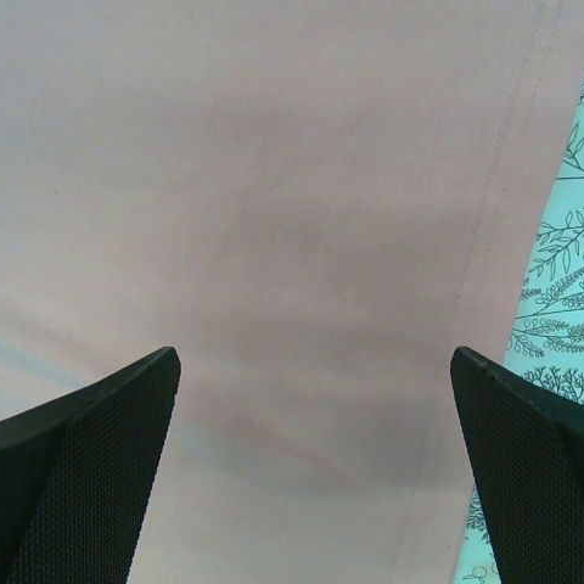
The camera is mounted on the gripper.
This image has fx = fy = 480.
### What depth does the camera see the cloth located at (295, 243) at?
Somewhere near 203 mm.

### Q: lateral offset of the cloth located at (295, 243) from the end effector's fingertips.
Roughly 9 mm to the left for the cloth located at (295, 243).

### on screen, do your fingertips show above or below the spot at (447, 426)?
The fingertips appear above the spot at (447, 426) in the picture.

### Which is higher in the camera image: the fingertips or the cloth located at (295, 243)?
The cloth located at (295, 243) is higher in the camera image.

